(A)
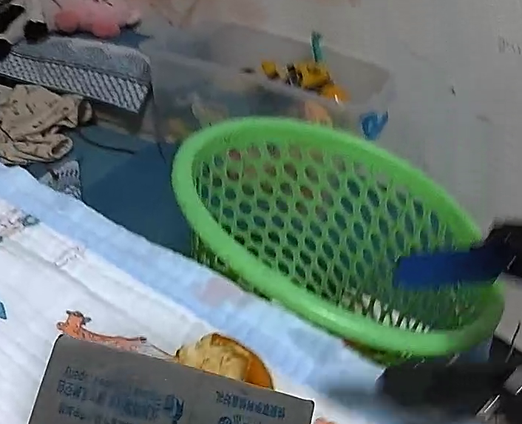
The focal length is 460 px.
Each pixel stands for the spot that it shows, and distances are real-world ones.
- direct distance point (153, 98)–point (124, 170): 17.7 centimeters.
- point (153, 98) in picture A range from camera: 94.9 centimeters.
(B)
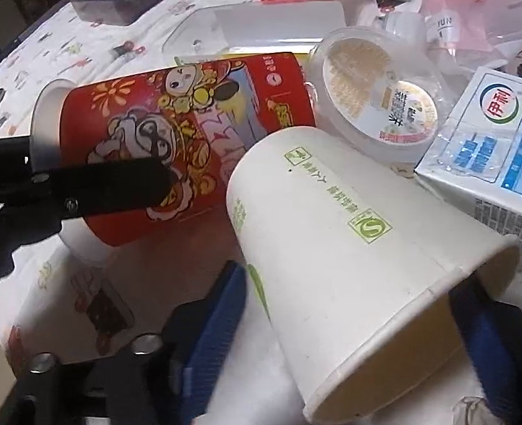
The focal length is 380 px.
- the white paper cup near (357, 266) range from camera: 8.4 centimeters.
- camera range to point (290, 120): 13.9 centimeters.
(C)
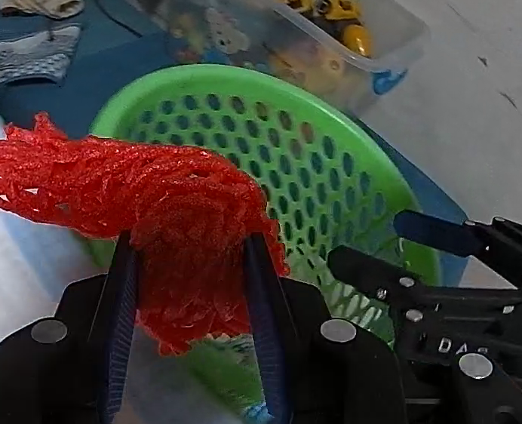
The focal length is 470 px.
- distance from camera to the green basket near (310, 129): 41.0 centimeters.
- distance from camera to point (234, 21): 72.3 centimeters.
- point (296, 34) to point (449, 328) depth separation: 49.4 centimeters.
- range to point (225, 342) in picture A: 19.5 centimeters.
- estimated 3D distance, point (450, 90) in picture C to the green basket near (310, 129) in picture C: 57.3 centimeters.
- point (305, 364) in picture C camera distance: 7.9 centimeters.
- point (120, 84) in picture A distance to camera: 95.4 centimeters.
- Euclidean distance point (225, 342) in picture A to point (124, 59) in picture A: 90.3 centimeters.
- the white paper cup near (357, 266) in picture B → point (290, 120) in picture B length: 7.2 centimeters.
